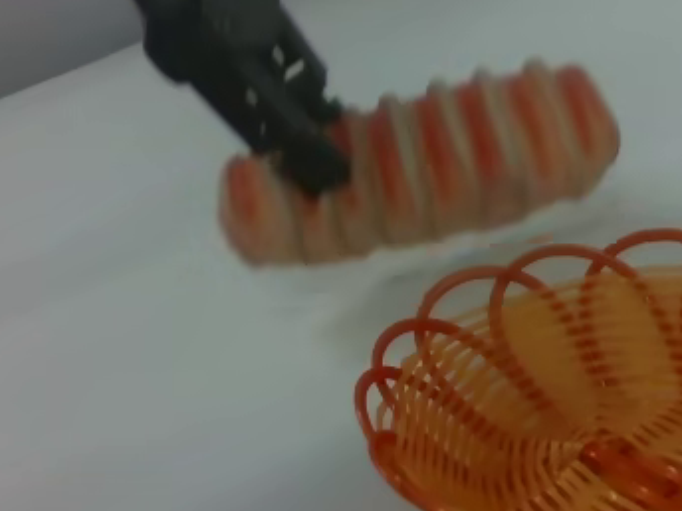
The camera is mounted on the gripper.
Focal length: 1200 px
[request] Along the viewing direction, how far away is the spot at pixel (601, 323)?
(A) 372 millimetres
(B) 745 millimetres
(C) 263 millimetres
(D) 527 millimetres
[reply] (A) 372 millimetres
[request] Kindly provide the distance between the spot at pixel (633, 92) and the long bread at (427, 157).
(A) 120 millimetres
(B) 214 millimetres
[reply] (B) 214 millimetres
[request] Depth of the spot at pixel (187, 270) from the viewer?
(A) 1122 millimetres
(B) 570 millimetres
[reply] (B) 570 millimetres
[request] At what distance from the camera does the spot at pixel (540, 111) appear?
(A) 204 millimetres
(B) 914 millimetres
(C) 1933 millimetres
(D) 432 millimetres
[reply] (D) 432 millimetres
